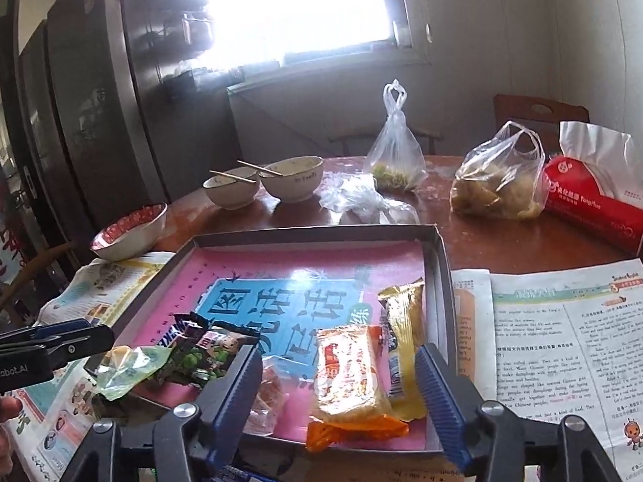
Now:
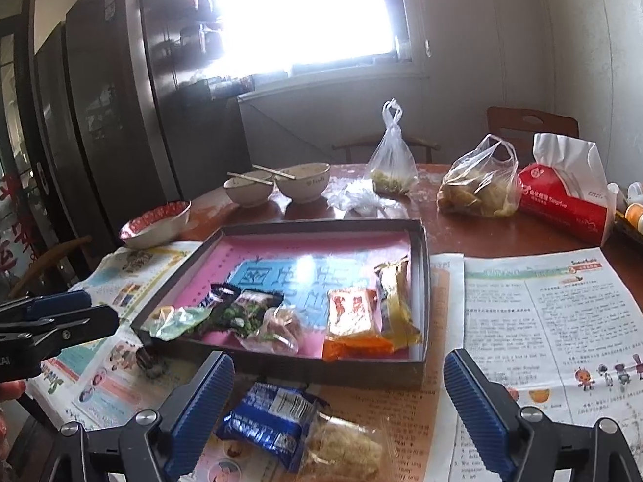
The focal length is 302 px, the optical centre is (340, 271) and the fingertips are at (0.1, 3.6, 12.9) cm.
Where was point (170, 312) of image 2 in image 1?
[125, 354]
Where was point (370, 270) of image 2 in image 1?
[373, 295]
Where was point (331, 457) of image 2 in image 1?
out of view
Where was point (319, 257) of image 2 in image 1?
[308, 276]
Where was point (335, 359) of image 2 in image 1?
[325, 447]
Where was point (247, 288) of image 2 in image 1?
[217, 319]
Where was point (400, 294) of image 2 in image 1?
[414, 338]
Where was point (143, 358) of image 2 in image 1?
[98, 408]
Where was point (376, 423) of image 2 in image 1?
out of view
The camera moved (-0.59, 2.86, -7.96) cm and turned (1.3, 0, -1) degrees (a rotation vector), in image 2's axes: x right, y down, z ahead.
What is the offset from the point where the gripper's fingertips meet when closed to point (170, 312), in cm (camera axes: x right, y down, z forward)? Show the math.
Match in image 1: (125, 354)
Lens distortion: too large to triangulate
Estimated depth ≈ 27.8 cm
Right of the camera ≈ -17.8 cm
Down from the camera ≈ 4.2 cm
From the fingertips = (right, down, depth) - fingertips = (-17.8, 4.2, 27.8) - (0.1, 3.6, 12.9) = (-17.9, 0.6, 14.9) cm
Between the fingers? no
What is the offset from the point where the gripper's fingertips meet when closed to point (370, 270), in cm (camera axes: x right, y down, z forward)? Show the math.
Match in image 1: (373, 295)
Lens distortion: small
Without the rotation = (373, 295) rotated by (-1.3, 0, 1) degrees = (373, 302)
Shift in y = 302 - 270 = 32 px
Pixels from centre = 302 - 271 = 31 px
Depth = (focal length * move down - pixels from centre * move ahead) / shift = (302 * 2.86 - 31 * (-7.96)) / 32 = (863.72 - (-246.76)) / 32 = 1110.48 / 32 = 34.7 cm
Right of the camera = (x - centre x) * depth / focal length = (370 - 340) * 34.7 / 302 = 3.4 cm
Down from the camera = (y - centre y) * depth / focal length = (270 - 271) * 34.7 / 302 = -0.1 cm
From the fingertips = (right, down, depth) - fingertips = (3.4, -0.1, 34.7) - (0.1, 3.6, 12.9) = (3.3, -3.7, 21.8) cm
Between the fingers? no
